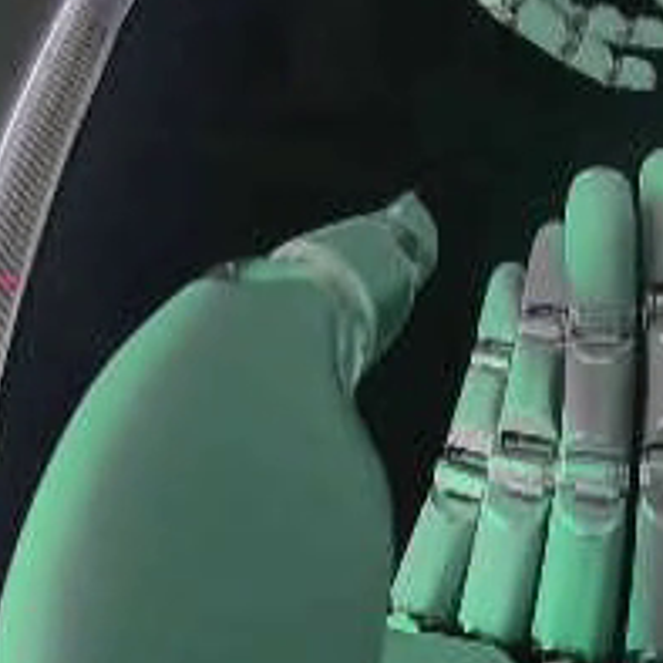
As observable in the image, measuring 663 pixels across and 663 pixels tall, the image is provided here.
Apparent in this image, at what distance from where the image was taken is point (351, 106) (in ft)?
2.538

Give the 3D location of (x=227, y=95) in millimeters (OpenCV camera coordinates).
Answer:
(-236, -420, 960)

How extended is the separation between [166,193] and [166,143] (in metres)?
0.128

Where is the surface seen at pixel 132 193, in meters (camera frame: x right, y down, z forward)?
(-0.490, -0.274, 1.057)

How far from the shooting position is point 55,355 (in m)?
1.076

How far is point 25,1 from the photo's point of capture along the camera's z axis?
1113mm

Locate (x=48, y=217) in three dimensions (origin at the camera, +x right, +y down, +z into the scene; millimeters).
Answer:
(-892, -294, 1282)

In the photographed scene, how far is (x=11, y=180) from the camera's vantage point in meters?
1.154

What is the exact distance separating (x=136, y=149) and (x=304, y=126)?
21.46 inches

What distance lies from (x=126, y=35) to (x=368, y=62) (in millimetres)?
1034

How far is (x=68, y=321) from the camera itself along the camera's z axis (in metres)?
1.073

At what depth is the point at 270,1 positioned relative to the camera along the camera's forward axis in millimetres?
980

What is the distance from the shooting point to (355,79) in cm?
78.4

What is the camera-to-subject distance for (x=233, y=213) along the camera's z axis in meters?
0.851

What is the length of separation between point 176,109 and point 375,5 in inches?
20.75

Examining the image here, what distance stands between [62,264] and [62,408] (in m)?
0.355

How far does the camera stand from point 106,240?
1.068 m
